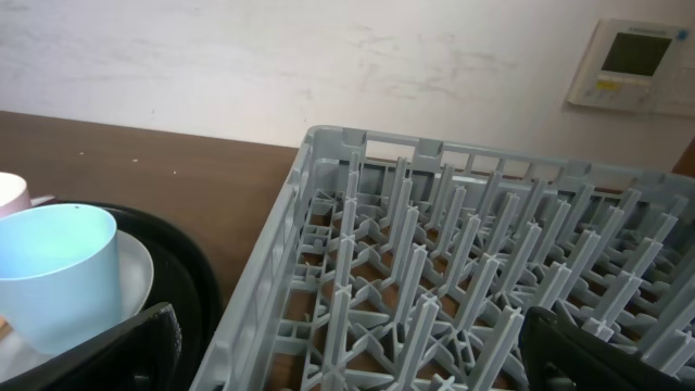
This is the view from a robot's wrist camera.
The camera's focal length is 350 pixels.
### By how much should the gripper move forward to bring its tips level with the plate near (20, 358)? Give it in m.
Looks like 0.098 m.

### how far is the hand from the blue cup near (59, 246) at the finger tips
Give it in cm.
approx 26.2 cm

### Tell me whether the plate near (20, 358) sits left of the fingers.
Yes

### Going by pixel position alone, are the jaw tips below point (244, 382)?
No.

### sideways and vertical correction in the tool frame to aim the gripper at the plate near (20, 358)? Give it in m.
The gripper should go 0.222 m left and 0.130 m down.

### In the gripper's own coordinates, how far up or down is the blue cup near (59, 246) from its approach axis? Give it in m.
Go 0.069 m down.

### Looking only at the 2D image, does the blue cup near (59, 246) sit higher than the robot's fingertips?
Yes.

